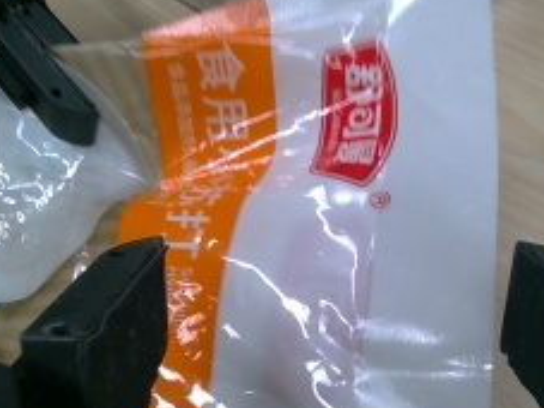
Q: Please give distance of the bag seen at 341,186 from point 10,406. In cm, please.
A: 8.9 cm.
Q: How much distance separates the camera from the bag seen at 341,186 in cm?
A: 12.8 cm.
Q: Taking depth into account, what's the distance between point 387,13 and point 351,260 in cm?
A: 6.9 cm.
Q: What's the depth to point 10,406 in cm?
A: 5.7 cm.
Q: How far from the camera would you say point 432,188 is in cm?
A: 12.1 cm.
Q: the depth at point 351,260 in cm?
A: 11.9 cm.
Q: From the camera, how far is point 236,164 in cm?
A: 14.8 cm.
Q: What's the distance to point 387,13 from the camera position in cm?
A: 14.1 cm.
